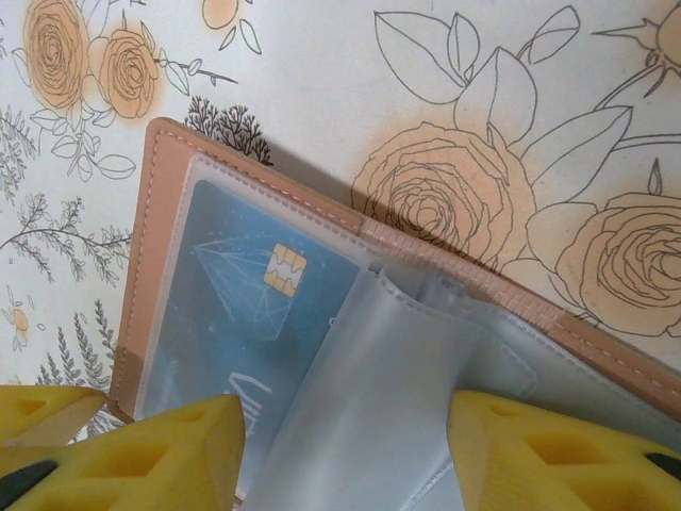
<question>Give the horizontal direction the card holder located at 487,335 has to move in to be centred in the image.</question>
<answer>left</answer>
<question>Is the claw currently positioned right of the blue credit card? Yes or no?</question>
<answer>yes</answer>
